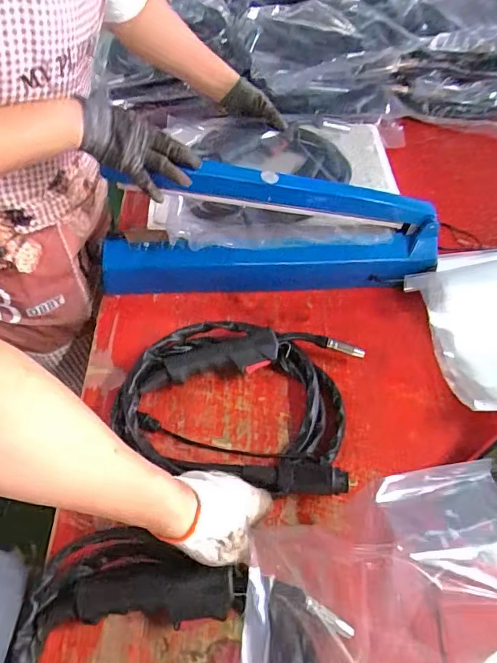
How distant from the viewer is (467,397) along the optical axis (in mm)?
605

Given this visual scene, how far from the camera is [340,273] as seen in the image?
0.736m

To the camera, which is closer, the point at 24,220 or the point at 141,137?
the point at 141,137

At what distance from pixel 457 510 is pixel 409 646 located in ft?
0.466

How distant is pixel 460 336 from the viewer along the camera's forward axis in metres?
0.663

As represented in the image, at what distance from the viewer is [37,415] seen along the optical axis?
336 mm

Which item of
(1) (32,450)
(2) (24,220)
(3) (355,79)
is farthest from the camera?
(3) (355,79)

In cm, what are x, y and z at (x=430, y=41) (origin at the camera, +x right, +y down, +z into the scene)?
(34.2, -54.5, 88.6)

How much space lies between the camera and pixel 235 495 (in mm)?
477

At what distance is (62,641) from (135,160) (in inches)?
20.93

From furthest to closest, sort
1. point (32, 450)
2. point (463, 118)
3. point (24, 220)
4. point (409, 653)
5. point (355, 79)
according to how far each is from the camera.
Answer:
point (463, 118), point (355, 79), point (24, 220), point (409, 653), point (32, 450)

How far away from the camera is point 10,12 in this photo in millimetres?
444

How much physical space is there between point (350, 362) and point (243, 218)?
266 mm

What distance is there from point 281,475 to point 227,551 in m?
0.123

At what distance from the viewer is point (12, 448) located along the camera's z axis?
1.081 ft

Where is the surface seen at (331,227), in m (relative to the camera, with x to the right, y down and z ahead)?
(0.124, -0.157, 0.710)

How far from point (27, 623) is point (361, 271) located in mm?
608

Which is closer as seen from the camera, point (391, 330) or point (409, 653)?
point (409, 653)

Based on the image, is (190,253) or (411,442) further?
(190,253)

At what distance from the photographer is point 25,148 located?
1.592ft

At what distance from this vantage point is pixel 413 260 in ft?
2.371

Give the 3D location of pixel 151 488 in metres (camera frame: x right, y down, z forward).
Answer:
(-0.081, 0.131, 0.393)

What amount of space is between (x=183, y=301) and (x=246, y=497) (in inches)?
14.01
